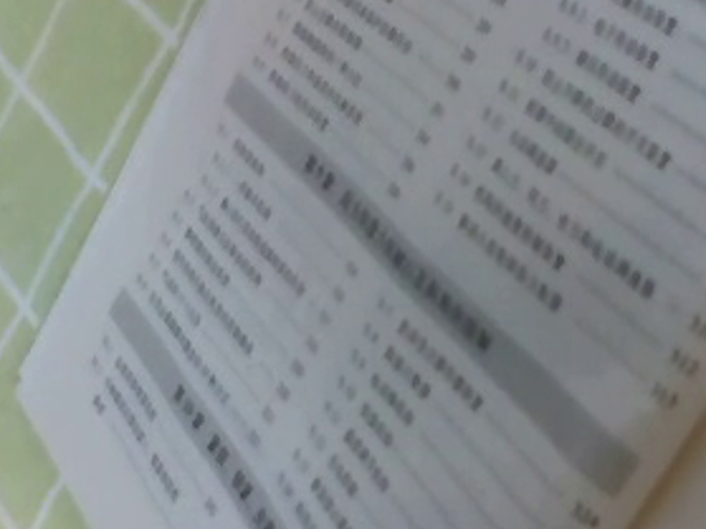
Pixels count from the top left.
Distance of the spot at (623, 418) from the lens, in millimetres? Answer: 227 millimetres.
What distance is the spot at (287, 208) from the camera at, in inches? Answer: 12.4 inches.
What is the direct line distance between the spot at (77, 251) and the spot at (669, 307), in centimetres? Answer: 19.2 centimetres.
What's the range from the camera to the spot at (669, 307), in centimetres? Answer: 22.6 centimetres.
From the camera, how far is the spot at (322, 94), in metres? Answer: 0.315 metres.
